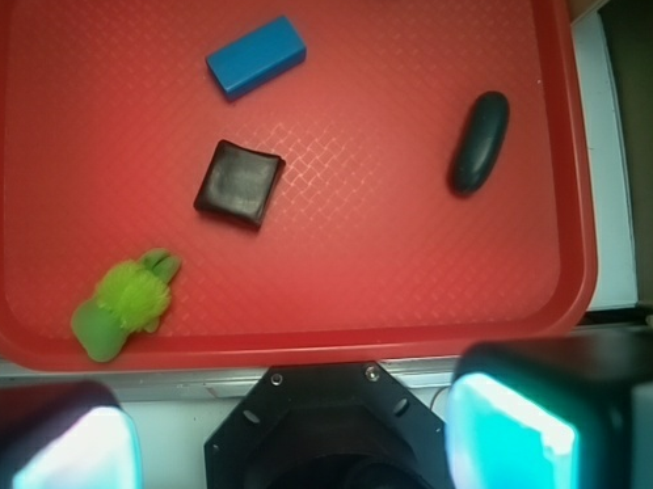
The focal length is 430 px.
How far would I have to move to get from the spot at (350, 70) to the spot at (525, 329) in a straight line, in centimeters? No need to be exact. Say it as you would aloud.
Twenty-one centimetres.
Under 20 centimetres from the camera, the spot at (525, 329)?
No.
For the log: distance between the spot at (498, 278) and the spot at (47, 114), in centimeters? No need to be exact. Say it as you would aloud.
Thirty-two centimetres.
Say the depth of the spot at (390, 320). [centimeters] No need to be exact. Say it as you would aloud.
Twenty-nine centimetres.
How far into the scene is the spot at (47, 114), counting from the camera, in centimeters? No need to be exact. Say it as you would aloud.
Twenty-eight centimetres.
